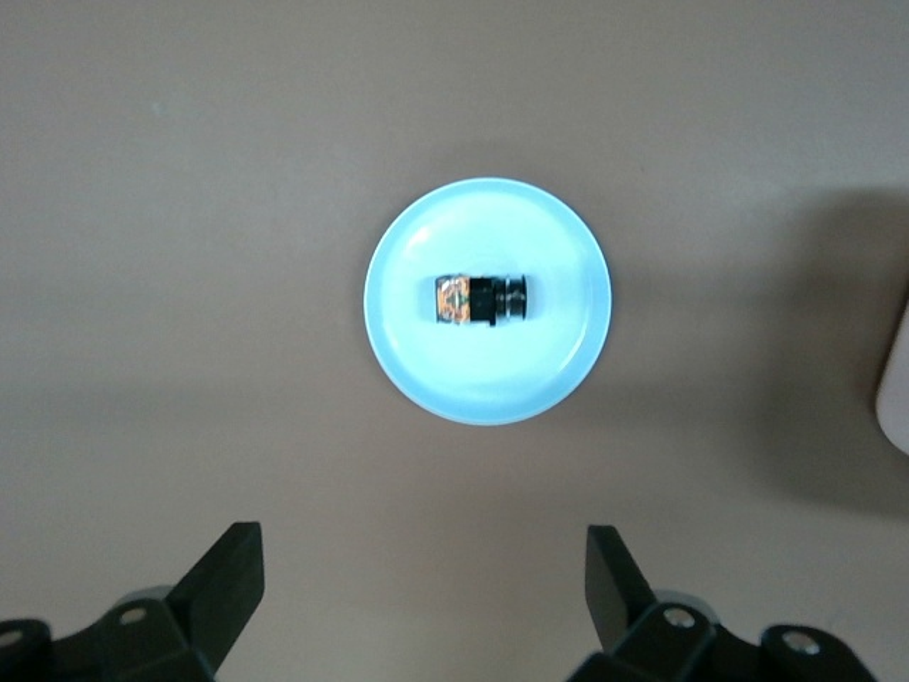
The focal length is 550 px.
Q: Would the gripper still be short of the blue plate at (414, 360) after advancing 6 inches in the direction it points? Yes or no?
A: Yes.
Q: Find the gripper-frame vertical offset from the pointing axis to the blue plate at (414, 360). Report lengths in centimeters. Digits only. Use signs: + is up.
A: 2.8
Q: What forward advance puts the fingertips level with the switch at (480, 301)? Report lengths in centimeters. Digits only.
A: 24.7
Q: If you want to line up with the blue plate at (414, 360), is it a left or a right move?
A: left
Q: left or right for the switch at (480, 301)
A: right
